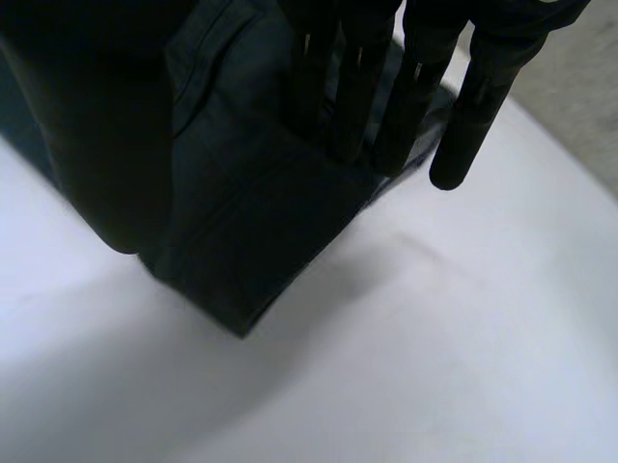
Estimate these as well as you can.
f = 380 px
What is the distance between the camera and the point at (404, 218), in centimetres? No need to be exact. about 28 cm
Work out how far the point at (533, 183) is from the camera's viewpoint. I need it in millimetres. about 443 mm
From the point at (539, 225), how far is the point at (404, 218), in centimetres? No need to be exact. about 19 cm
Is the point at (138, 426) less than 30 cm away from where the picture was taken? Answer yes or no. yes
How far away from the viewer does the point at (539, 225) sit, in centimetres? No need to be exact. about 38 cm
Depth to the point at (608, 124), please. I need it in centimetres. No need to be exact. about 57 cm
